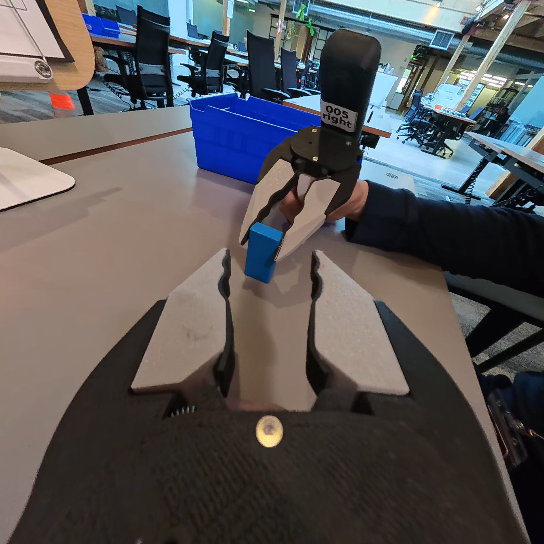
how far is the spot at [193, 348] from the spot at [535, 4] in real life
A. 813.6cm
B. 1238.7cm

A. 813.6cm

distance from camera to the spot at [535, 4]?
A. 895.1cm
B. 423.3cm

B. 423.3cm

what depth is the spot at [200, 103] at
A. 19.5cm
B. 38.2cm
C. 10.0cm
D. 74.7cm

B. 38.2cm

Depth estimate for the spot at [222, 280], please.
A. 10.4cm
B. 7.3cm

A. 10.4cm

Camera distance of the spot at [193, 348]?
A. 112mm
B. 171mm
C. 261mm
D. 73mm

D. 73mm

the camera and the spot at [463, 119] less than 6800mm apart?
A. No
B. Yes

B. Yes

